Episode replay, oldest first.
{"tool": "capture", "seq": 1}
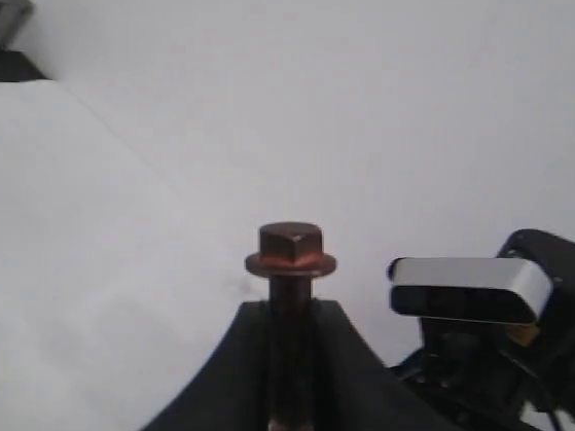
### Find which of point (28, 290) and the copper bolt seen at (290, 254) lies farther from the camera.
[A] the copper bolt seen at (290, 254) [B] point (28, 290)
B

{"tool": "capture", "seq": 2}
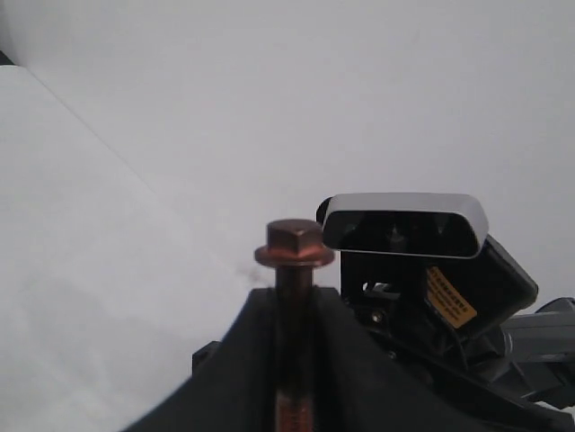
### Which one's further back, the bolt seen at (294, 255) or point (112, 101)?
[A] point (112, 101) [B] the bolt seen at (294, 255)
A

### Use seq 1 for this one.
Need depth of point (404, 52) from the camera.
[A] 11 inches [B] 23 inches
B

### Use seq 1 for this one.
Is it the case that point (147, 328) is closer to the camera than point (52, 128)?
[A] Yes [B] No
A

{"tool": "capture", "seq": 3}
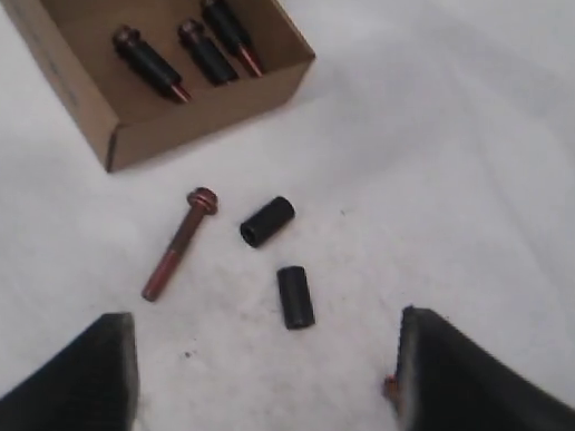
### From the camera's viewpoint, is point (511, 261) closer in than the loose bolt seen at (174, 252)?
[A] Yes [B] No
B

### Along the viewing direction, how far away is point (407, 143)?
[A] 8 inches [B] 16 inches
B

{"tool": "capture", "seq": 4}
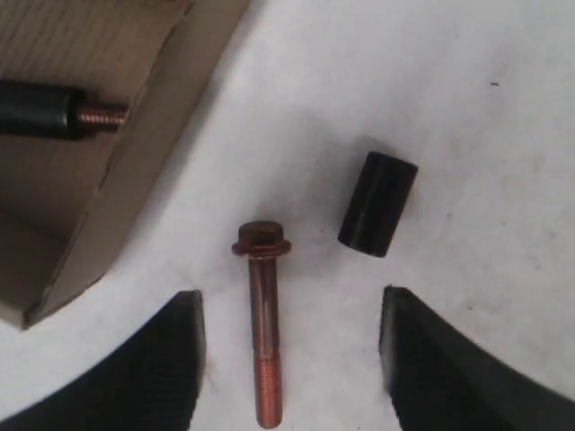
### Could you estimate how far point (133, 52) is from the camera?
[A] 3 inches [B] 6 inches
B

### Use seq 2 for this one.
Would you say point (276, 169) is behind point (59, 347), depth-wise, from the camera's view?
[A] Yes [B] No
A

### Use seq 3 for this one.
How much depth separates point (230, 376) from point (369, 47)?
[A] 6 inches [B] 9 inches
A

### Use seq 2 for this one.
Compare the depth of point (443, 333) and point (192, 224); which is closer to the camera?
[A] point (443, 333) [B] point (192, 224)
A

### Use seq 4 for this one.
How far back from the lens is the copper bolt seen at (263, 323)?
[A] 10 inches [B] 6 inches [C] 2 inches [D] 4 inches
B

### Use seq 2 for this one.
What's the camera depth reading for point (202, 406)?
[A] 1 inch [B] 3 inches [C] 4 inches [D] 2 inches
B

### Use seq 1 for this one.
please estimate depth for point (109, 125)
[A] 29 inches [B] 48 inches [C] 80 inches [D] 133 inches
A

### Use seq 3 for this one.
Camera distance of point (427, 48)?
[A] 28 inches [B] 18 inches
B

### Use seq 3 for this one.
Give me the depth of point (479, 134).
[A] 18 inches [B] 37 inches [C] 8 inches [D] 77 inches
A

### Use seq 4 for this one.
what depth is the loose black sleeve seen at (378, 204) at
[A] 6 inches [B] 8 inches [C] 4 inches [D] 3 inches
A

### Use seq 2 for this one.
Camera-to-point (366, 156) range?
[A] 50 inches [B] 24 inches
B

